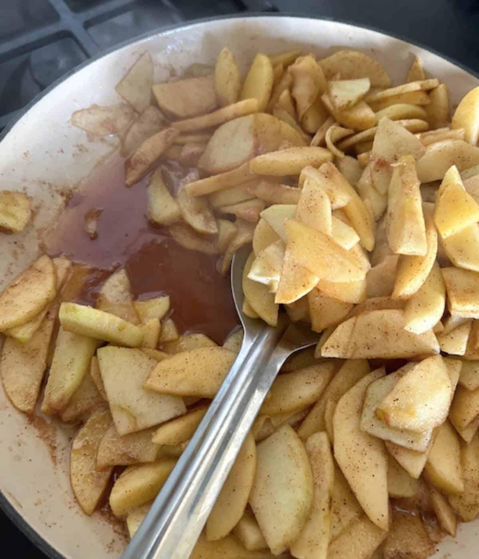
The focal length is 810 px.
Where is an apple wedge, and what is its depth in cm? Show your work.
Location: (361, 452)
Edges: (349, 389), (381, 529)
Span in the image = √((381 - 349)² + (529 - 389)²) = 144 px
Physical span ≈ 6.3 cm
Depth = focal length · physical span / span in the image = 810 · 6.3 / 144 = 35.4 cm
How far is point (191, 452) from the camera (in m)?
0.34
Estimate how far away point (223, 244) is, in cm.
42.3
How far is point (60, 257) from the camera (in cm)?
42.6
